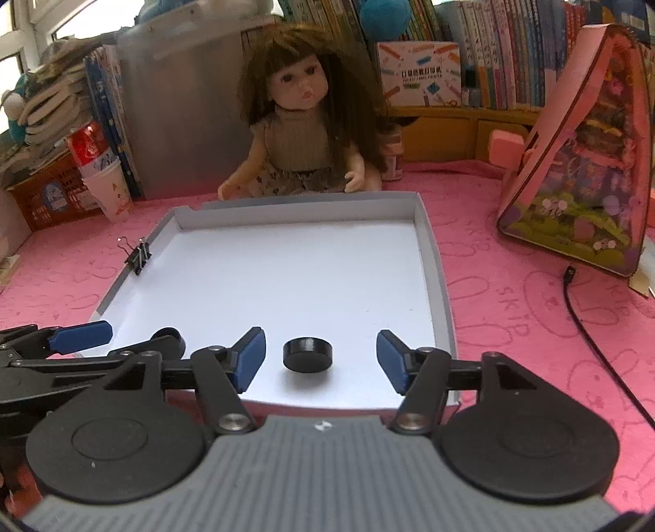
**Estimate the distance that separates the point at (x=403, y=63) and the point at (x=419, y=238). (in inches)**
9.9 in

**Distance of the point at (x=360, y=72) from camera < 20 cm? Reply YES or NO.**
NO

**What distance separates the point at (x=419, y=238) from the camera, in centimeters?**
29.4 cm

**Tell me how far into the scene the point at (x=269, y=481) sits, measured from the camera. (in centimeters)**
4.0 cm

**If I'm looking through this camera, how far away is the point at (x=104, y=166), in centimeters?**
37.8 cm

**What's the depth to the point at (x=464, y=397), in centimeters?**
17.3 cm

